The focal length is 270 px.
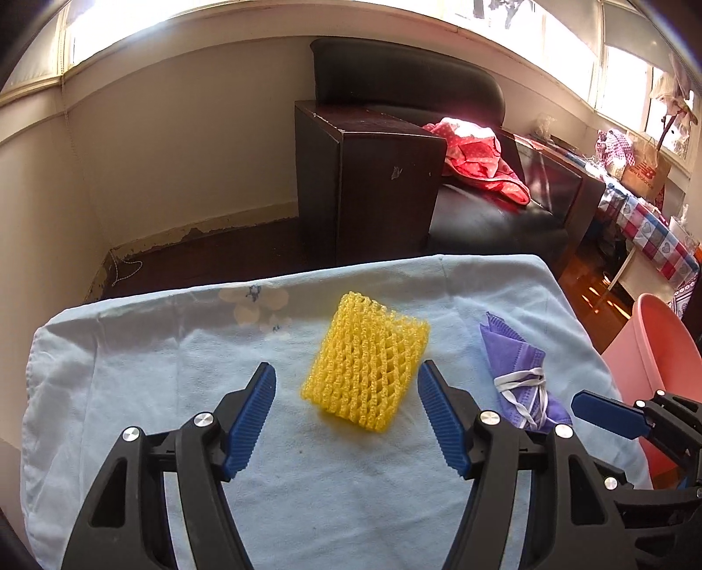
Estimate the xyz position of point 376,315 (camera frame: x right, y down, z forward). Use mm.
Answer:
(17, 11, 167)

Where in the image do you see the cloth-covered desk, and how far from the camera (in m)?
(132, 395), 0.131 m

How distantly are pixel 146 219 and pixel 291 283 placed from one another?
45.53 inches

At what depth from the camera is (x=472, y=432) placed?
70mm

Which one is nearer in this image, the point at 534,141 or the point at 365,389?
the point at 365,389

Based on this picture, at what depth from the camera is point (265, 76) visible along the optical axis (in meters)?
0.680

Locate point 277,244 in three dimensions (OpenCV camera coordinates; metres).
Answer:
(-0.289, -0.218, 1.055)

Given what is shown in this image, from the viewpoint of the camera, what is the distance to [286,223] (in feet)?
3.781

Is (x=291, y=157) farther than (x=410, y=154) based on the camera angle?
Yes

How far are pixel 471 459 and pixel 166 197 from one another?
48.28 inches

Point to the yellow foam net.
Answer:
(367, 366)

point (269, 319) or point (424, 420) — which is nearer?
point (424, 420)

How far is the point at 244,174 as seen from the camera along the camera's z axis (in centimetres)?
95.6

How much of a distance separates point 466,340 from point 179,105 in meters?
1.087

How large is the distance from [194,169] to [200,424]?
1105 millimetres

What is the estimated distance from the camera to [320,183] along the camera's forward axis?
0.526 m

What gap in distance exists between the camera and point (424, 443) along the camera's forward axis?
5.12 inches

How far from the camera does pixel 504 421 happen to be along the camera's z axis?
0.070m

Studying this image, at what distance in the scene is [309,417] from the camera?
0.138 metres
